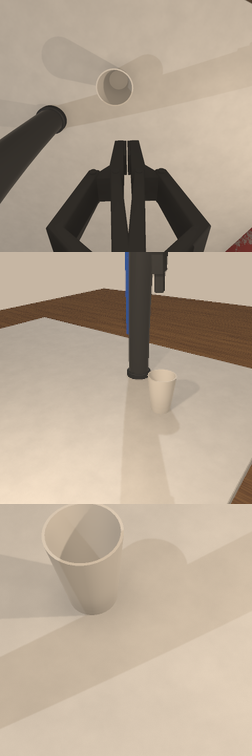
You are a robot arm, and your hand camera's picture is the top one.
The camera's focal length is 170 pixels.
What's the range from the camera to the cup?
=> 48.5 cm.
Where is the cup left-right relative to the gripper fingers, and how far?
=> 3.2 cm left.
